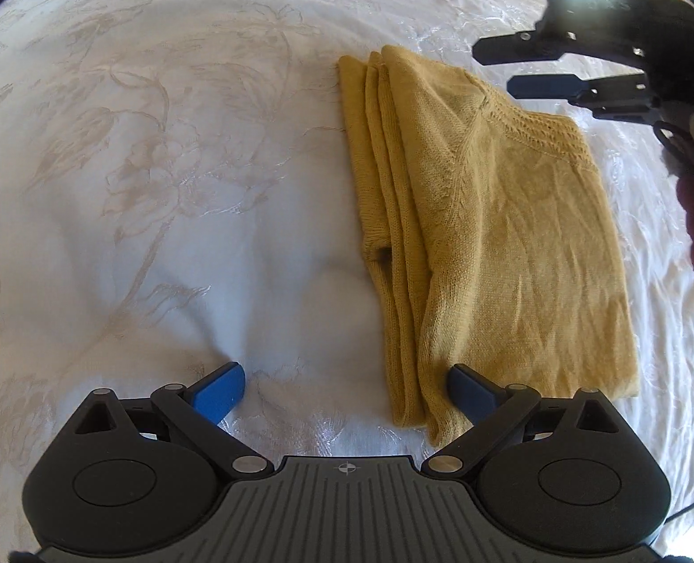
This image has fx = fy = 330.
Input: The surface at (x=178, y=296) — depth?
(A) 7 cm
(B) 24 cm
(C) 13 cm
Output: (C)
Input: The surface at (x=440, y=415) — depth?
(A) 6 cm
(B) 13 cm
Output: (B)
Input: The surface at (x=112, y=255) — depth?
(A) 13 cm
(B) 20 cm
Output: (A)
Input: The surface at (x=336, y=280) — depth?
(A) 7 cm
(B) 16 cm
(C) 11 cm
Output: (B)
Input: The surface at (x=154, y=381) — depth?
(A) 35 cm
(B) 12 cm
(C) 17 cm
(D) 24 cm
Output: (B)
